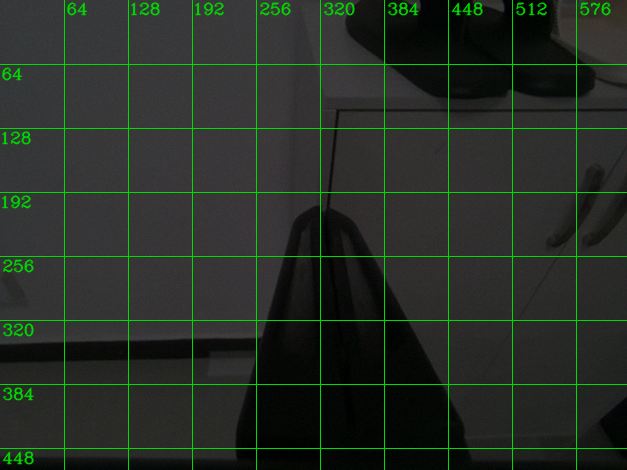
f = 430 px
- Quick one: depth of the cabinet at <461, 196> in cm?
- 33.3 cm.
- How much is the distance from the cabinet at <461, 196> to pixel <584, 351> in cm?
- 32.2 cm.
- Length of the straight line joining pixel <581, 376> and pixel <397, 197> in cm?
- 42.1 cm.
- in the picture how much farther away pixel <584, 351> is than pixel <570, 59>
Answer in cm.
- 21.0 cm.
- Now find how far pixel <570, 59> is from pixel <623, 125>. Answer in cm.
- 6.2 cm.
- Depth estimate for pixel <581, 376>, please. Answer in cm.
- 55.6 cm.
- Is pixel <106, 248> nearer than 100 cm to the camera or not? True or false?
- True.
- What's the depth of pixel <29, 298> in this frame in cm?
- 68.7 cm.
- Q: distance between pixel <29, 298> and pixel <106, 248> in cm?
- 19.3 cm.
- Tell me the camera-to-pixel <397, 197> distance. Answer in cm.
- 32.3 cm.
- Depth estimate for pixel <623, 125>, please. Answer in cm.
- 31.2 cm.
